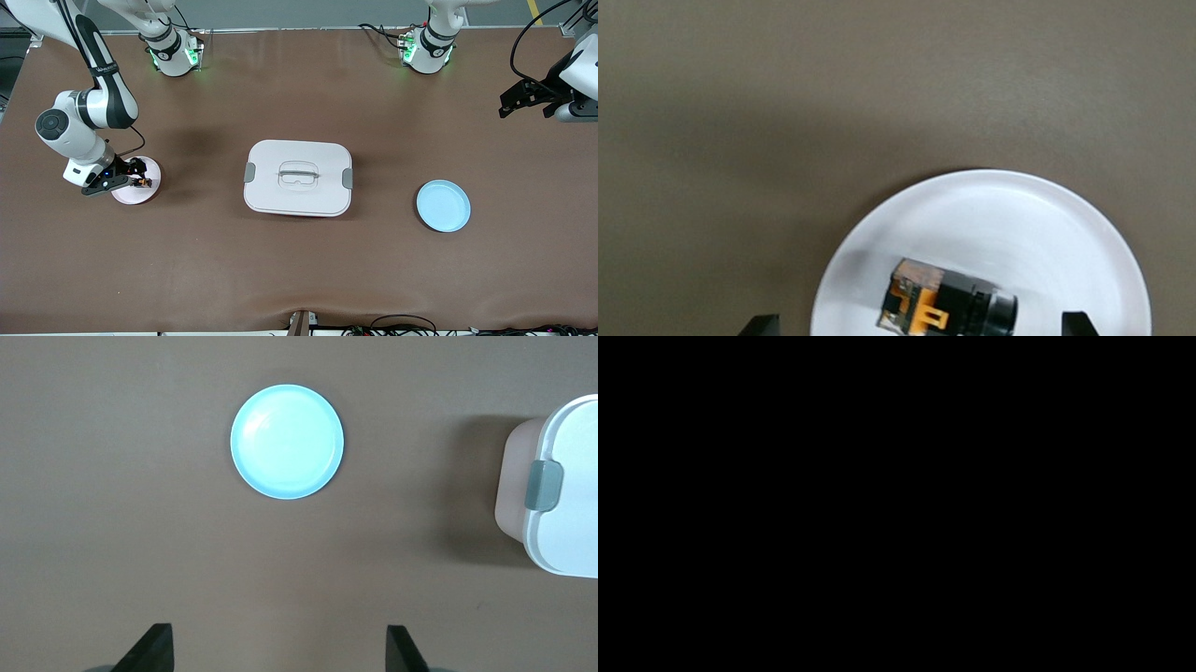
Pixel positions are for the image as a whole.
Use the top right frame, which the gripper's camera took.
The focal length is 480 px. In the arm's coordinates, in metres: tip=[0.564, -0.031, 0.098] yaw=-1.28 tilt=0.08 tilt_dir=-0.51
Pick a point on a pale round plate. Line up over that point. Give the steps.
Pale round plate: at (1048, 234)
Where the gripper would land: (920, 244)
Error right in the image: about 0.071 m
Error up in the image: about 0.004 m
Image right, in the arm's axes = (cos(yaw), sin(yaw)) = (cos(-1.28), sin(-1.28)) = (0.287, -0.958)
Image up, in the arm's axes = (-sin(yaw), cos(yaw)) = (0.958, 0.287)
Move = error right * image right + error up * image up = 0.071 * (0.287, -0.958) + 0.004 * (0.958, 0.287) = (0.024, -0.067) m
New position = tip + move = (0.564, -0.031) + (0.024, -0.067) = (0.588, -0.098) m
Distance to move = sqrt(0.024^2 + (-0.067)^2) = 0.071 m
Lined up to begin with (within 0.02 m)? 0.071 >= 0.02, so no
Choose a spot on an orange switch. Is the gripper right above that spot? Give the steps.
Orange switch: at (946, 310)
Where the gripper would land: (920, 244)
Error right in the image: about 0.012 m
Error up in the image: about -0.026 m
Image right, in the arm's axes = (cos(yaw), sin(yaw)) = (cos(-1.28), sin(-1.28)) = (0.287, -0.958)
Image up, in the arm's axes = (-sin(yaw), cos(yaw)) = (0.958, 0.287)
Move = error right * image right + error up * image up = 0.012 * (0.287, -0.958) + (-0.026) * (0.958, 0.287) = (-0.021, -0.019) m
New position = tip + move = (0.564, -0.031) + (-0.021, -0.019) = (0.543, -0.050) m
Distance to move = sqrt((-0.021)^2 + (-0.019)^2) = 0.028 m
Lined up (within 0.02 m)? 0.028 >= 0.02, so no
